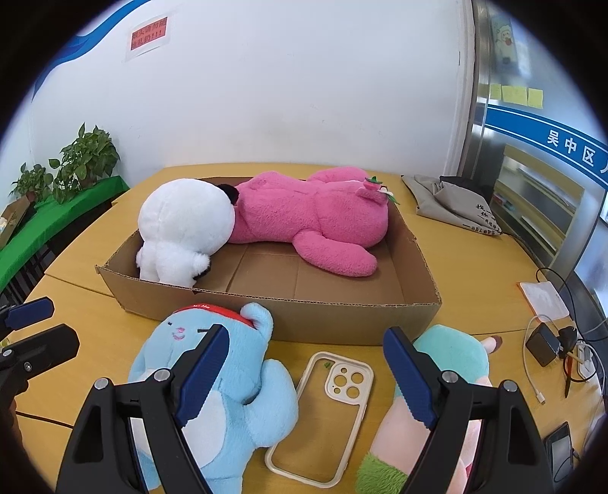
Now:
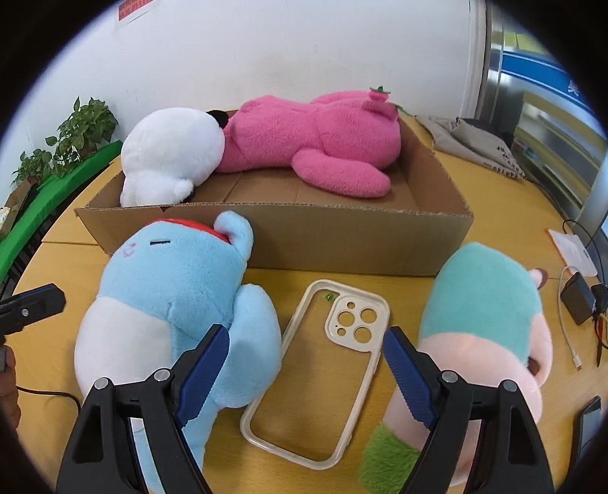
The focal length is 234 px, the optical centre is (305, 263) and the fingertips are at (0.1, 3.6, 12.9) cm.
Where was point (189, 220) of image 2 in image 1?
[220, 307]
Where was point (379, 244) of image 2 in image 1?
[366, 327]
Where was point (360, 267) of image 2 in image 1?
[351, 340]
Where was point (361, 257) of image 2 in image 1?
[352, 334]
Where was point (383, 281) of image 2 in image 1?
[369, 350]
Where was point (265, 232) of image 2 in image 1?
[280, 318]
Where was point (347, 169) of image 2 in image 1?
[341, 253]
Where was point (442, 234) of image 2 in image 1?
[415, 317]
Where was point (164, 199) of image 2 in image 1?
[185, 272]
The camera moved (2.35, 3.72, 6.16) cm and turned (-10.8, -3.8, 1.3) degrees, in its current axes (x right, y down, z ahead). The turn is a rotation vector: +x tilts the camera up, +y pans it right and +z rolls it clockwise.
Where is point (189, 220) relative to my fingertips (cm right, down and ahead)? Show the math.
In image 1: (220, 307)
Lens distortion: too large to triangulate
Depth ≈ 16.6 cm
Right of the camera ≈ -9.1 cm
Down from the camera ≈ -3.4 cm
From the fingertips = (right, down, depth) - fingertips = (-9.1, -3.4, 16.6) - (0.1, 3.6, 12.9) = (-9.2, -7.0, 3.7) cm
Would the fingertips close on that exact spot? no
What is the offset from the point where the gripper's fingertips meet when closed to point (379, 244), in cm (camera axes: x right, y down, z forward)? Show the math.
In image 1: (366, 327)
Lens distortion: too large to triangulate
Depth ≈ 18.9 cm
Right of the camera = (x - centre x) * depth / focal length = (379 - 305) * 18.9 / 234 = 6.0 cm
Down from the camera = (y - centre y) * depth / focal length = (244 - 263) * 18.9 / 234 = -1.5 cm
From the fingertips = (right, down, depth) - fingertips = (6.0, -1.5, 18.9) - (0.1, 3.6, 12.9) = (5.9, -5.1, 6.0) cm
Would the fingertips close on that exact spot? no
